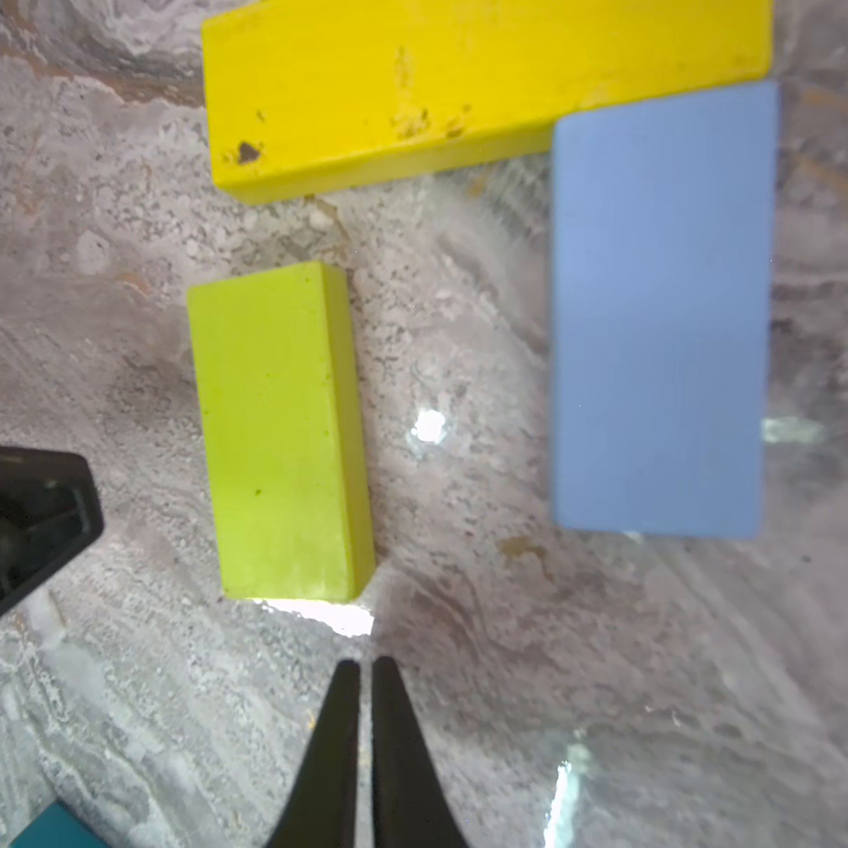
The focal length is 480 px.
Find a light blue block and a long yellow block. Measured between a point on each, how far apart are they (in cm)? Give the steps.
Light blue block: pixel (663, 169), depth ~ 6.9 cm
Long yellow block: pixel (367, 92), depth ~ 8.1 cm
Gap across the image ~ 4.6 cm
Depth gap = 8.1 - 6.9 = 1.2 cm
Total distance = sqrt(gap across the image**2 + depth gap**2) = sqrt(4.6**2 + 1.2**2) = 4.8 cm
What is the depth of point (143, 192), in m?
0.113
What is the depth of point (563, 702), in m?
0.095
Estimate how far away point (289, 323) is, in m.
0.088
